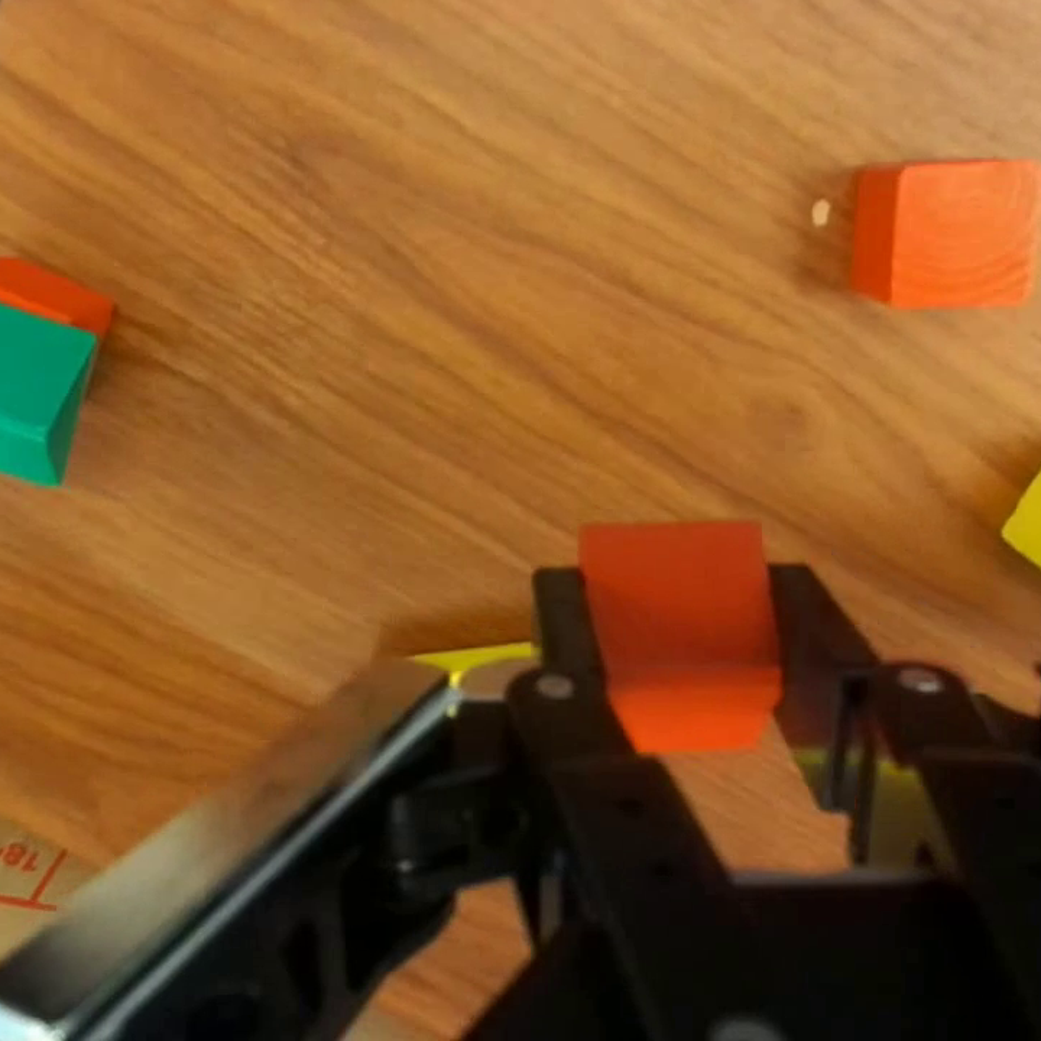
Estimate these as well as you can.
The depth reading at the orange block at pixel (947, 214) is 222 mm.
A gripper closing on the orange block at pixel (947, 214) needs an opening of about 39 mm.
